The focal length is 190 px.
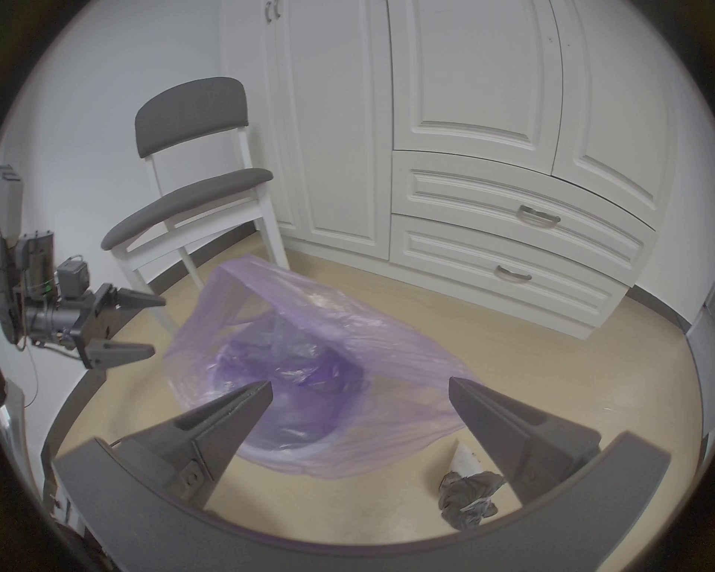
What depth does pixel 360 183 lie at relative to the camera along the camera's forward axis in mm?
554

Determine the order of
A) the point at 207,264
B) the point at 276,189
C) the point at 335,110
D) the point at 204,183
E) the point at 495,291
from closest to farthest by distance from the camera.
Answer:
the point at 204,183 < the point at 335,110 < the point at 495,291 < the point at 276,189 < the point at 207,264

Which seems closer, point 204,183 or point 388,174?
point 204,183

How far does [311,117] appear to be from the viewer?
1.571 ft

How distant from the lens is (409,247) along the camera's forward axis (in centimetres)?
60.8

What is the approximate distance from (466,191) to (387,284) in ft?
1.35

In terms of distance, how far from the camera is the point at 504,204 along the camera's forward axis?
1.245 feet

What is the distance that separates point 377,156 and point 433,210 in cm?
21.7

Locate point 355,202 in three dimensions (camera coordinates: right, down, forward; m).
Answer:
(-0.006, -0.279, 0.604)

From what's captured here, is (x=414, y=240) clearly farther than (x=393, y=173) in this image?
Yes

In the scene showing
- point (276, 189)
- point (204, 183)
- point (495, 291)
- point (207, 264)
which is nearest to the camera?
point (204, 183)

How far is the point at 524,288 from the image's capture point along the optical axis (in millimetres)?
466

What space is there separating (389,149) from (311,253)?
57.5cm

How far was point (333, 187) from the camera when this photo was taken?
0.61m

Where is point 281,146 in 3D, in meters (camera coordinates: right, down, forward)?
(-0.284, -0.525, 0.595)

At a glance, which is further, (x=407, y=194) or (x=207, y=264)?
(x=207, y=264)

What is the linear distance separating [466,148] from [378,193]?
27.2 cm

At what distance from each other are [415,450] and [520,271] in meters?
0.53

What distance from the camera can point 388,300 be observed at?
64.9cm

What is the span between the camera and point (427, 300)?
2.087 ft

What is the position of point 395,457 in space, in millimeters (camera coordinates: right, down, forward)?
(73, 332, 297)

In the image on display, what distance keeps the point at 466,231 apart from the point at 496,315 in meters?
0.31

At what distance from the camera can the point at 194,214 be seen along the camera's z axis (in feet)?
0.92
